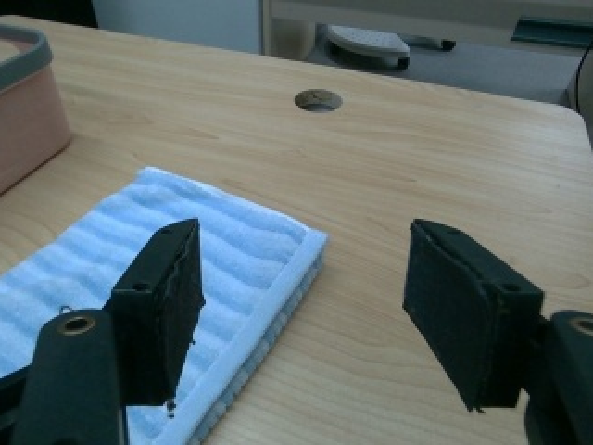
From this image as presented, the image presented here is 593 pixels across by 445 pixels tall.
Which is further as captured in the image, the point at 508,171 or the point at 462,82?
the point at 462,82

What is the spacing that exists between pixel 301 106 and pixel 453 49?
6.132 ft

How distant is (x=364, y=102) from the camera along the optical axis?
1.365ft

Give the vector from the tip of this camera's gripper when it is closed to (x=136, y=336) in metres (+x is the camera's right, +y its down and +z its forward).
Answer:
(-0.029, 0.013, -0.045)

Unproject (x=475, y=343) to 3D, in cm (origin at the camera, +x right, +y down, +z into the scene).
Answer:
(3.2, 2.2, 7.4)

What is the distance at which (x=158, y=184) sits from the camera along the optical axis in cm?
27.9

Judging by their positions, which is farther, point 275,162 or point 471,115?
point 471,115

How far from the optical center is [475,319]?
0.074m

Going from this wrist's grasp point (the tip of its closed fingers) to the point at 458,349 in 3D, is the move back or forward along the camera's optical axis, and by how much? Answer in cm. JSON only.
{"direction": "back", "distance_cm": 3.4}

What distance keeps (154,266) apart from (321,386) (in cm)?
15.3

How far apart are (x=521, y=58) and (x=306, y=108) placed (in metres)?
1.919

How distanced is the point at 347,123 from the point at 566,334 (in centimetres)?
34.0

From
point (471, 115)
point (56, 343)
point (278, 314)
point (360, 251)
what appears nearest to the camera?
point (56, 343)

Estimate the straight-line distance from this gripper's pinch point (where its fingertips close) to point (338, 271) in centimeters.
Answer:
14.8

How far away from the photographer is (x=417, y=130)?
14.95 inches

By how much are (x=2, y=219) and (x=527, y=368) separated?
32.9 centimetres

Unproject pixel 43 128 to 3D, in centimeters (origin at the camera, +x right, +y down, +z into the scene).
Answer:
(-20.6, -7.6, 31.2)

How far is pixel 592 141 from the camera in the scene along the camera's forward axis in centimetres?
137.6

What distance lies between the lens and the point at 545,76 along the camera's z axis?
1774 millimetres

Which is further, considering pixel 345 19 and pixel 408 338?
pixel 345 19

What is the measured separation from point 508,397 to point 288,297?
0.151m

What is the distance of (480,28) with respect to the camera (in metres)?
1.226

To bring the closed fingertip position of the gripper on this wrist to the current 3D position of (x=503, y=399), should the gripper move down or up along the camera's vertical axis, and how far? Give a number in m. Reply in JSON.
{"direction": "down", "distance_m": 0.025}

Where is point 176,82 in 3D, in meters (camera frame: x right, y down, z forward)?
(-0.134, -0.157, 0.443)

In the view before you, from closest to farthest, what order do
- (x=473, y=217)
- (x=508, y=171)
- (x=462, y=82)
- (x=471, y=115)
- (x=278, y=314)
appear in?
(x=278, y=314) < (x=473, y=217) < (x=508, y=171) < (x=471, y=115) < (x=462, y=82)

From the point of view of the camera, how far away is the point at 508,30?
1.205 metres

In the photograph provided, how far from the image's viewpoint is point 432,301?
88 mm
